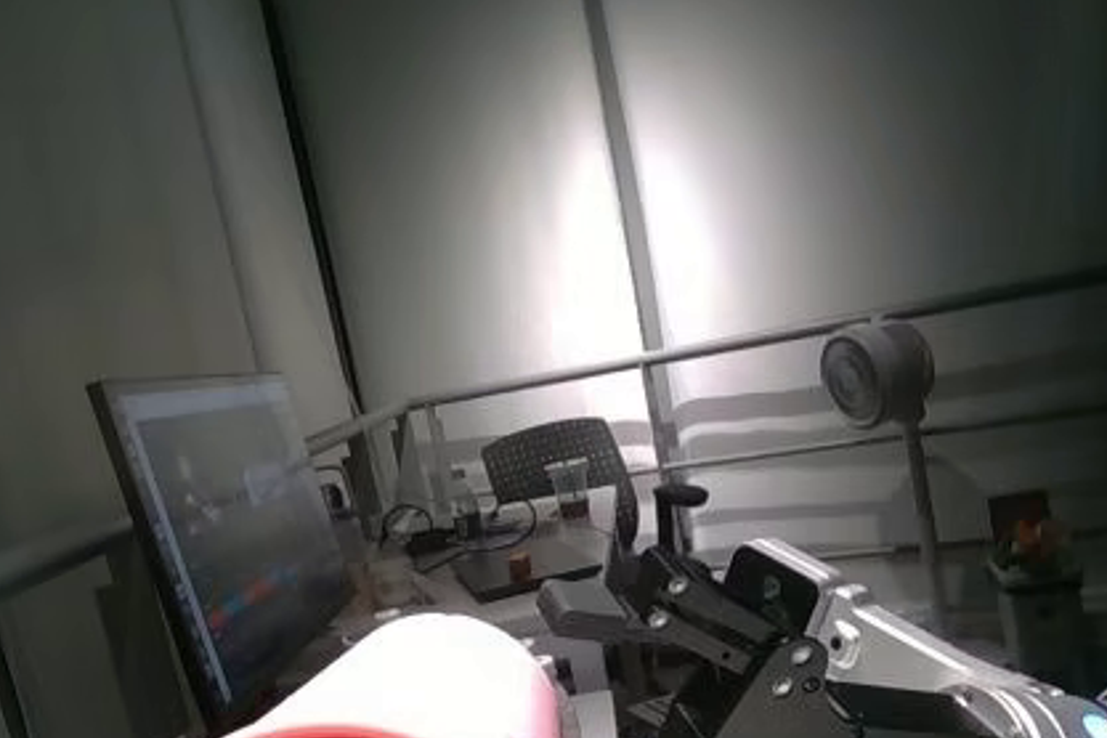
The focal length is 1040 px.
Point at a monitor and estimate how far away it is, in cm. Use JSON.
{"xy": [211, 460], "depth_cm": 121.9}
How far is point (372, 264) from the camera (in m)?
3.335
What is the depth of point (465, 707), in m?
0.156
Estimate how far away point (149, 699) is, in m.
1.359
